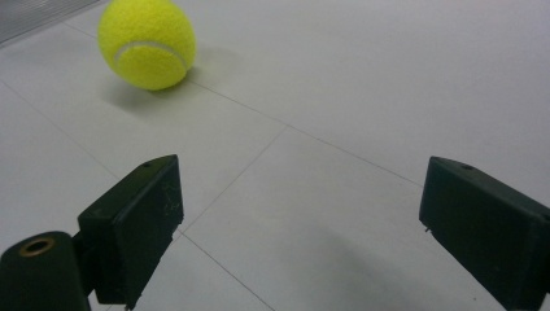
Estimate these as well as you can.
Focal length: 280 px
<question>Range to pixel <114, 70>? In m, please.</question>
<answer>0.197 meters</answer>
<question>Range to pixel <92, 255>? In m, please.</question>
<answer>0.061 meters</answer>
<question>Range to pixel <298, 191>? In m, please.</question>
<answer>0.155 meters</answer>
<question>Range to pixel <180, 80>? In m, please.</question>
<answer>0.232 meters</answer>
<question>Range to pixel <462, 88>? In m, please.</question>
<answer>0.197 meters</answer>
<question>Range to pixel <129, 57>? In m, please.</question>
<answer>0.184 meters</answer>
